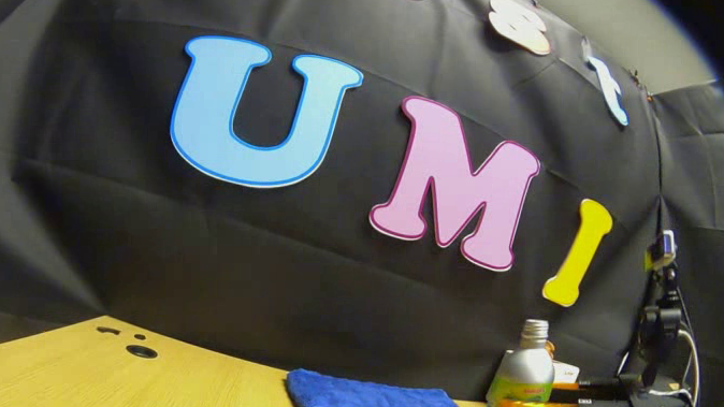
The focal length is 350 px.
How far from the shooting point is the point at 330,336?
604 millimetres

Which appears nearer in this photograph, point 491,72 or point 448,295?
point 448,295

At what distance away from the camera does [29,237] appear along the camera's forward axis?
40.1cm

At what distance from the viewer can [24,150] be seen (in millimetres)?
400

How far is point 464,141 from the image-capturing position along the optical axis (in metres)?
0.718

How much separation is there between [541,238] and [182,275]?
2.601 ft

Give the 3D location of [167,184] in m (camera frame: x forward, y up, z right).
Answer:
(0.539, 0.050, -0.342)

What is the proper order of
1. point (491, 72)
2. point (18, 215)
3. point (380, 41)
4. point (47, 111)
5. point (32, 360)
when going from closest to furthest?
1. point (32, 360)
2. point (18, 215)
3. point (47, 111)
4. point (380, 41)
5. point (491, 72)

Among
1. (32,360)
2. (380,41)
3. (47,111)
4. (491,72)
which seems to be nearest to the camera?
(32,360)

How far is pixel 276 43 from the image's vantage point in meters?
0.635

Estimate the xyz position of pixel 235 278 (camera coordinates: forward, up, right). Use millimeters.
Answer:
(565, -152, -224)

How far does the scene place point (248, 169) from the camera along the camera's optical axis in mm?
578

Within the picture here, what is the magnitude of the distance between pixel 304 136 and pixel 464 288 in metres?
0.466

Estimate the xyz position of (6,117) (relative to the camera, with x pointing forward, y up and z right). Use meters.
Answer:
(0.362, 0.238, -0.624)

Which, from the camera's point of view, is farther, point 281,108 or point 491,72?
point 491,72

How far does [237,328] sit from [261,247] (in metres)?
0.183

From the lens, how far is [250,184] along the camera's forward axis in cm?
57.7

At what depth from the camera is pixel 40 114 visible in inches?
16.61

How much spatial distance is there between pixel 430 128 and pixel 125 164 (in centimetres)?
60.6

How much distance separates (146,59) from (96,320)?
24.07 inches

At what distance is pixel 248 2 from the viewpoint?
2.052 feet

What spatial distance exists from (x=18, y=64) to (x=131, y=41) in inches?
9.88

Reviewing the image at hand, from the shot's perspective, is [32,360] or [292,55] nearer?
[32,360]
